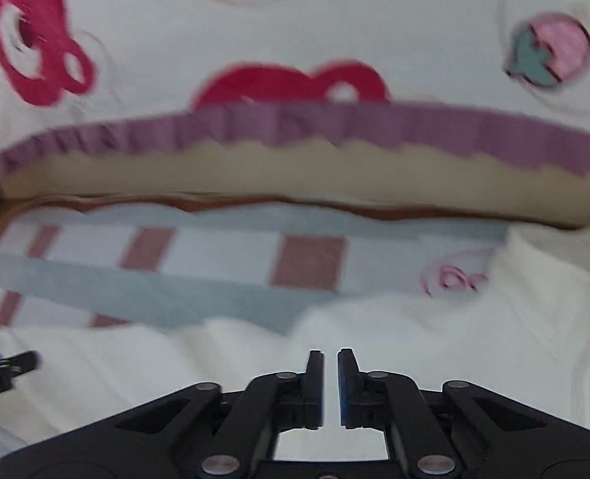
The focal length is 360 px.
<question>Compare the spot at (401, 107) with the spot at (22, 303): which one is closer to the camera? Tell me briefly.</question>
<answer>It looks like the spot at (401, 107) is nearer.</answer>
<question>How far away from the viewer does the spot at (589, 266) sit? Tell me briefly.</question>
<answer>The camera is 10.4 inches from the spot at (589, 266).</answer>
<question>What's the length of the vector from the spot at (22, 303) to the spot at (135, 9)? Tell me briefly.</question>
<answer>My estimate is 17.0 inches.</answer>
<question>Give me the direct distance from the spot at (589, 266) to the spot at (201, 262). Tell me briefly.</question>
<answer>15.8 inches or so.</answer>
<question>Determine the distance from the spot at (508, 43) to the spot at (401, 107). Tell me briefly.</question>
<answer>Around 4.4 inches, point to point.</answer>
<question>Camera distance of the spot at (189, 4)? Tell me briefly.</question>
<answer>Roughly 10.7 inches.</answer>
